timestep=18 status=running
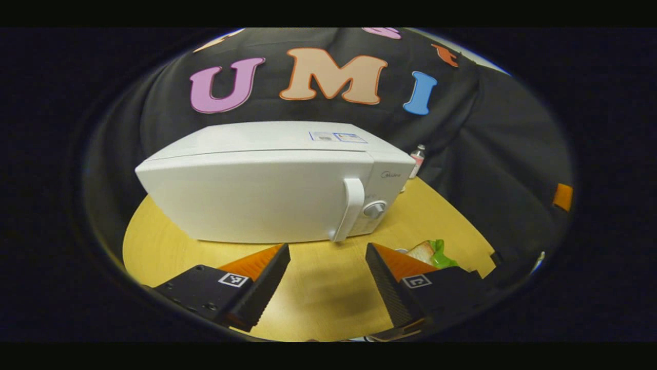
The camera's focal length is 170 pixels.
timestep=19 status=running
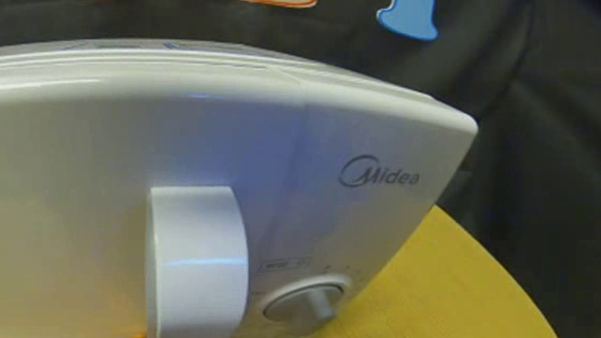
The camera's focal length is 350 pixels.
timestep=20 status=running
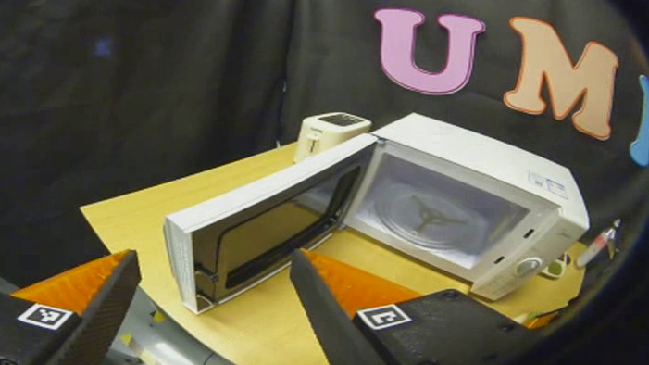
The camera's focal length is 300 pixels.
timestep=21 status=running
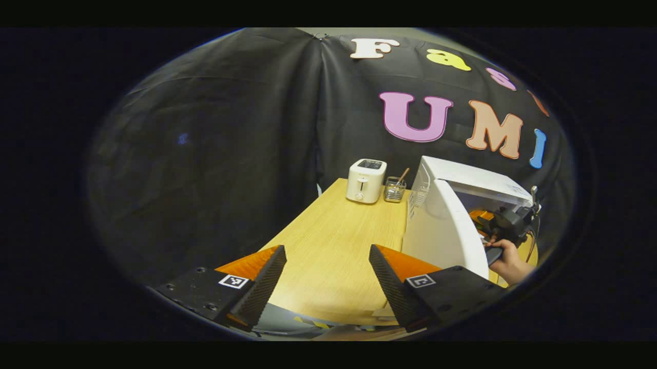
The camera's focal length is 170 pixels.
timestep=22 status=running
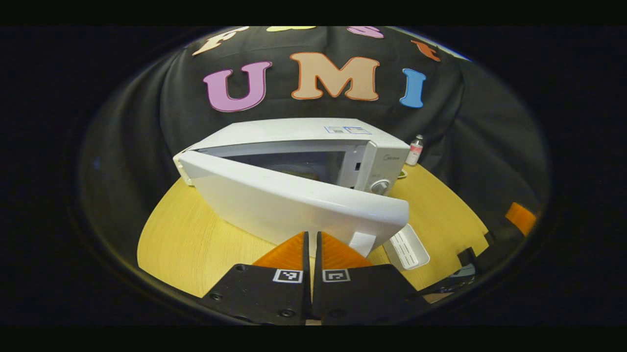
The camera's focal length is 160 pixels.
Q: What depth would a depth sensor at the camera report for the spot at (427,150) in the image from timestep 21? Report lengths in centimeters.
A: 60.1
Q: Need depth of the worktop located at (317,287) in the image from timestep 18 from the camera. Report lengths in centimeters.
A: 24.1
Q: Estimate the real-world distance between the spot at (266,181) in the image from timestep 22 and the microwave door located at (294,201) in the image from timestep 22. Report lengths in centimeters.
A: 3.7
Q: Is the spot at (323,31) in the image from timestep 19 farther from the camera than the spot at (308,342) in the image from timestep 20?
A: Yes.
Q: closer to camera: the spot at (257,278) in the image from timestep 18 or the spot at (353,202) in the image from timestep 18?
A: spot at (257,278) in the image from timestep 18
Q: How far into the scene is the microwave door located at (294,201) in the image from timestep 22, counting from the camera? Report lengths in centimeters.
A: 13.8
